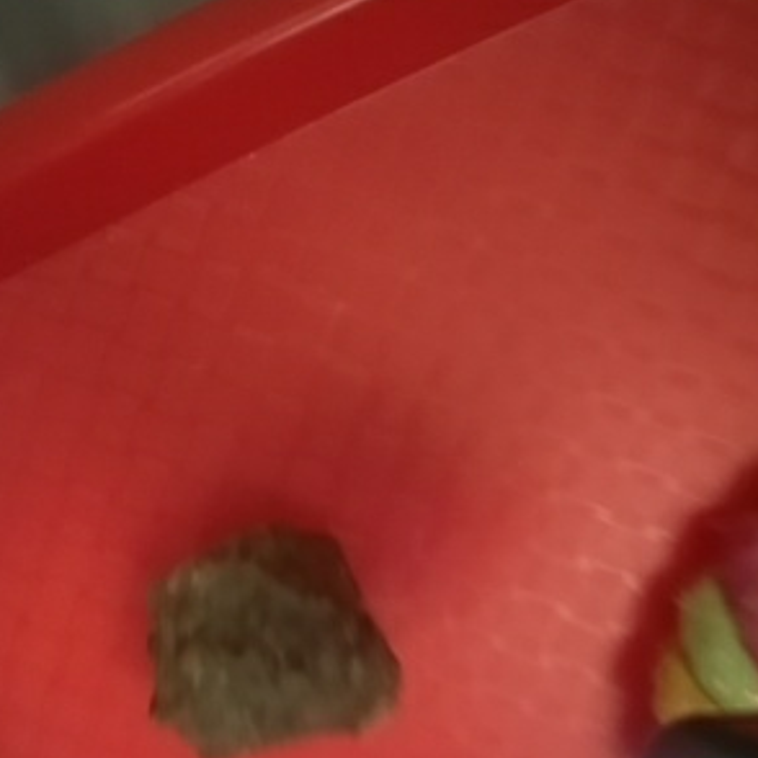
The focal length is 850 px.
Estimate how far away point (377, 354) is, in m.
0.133
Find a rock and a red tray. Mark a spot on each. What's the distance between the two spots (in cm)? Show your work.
Rock: pixel (272, 643), depth: about 11.2 cm
Red tray: pixel (612, 217), depth: about 12.9 cm
Difference in the image plane: about 8.1 cm
Depth difference = 12.9 - 11.2 = 1.7 cm
Distance = sqrt(difference in the image plane^2 + depth difference^2) = sqrt(8.1^2 + 1.7^2) = 8.3 cm
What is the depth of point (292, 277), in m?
0.132
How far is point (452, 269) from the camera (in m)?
0.131
